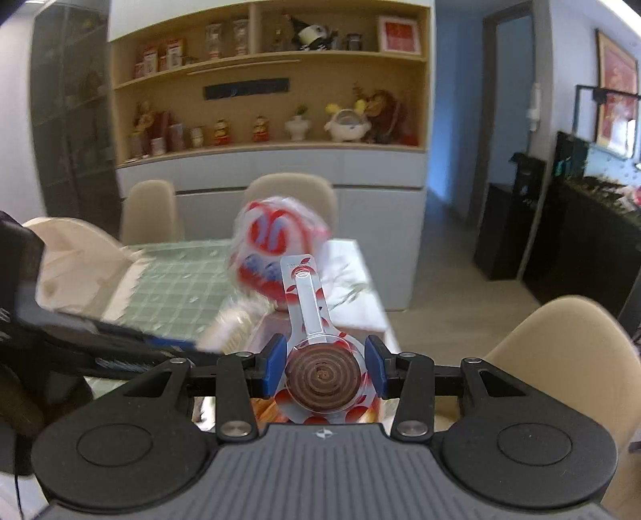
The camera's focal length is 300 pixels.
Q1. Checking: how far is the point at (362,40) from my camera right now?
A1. 126 centimetres.

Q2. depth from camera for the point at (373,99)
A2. 141 centimetres.

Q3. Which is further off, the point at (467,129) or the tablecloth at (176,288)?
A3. The point at (467,129).

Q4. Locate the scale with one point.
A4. Not in this picture.

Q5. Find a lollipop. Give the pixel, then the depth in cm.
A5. (323,374), 13 centimetres

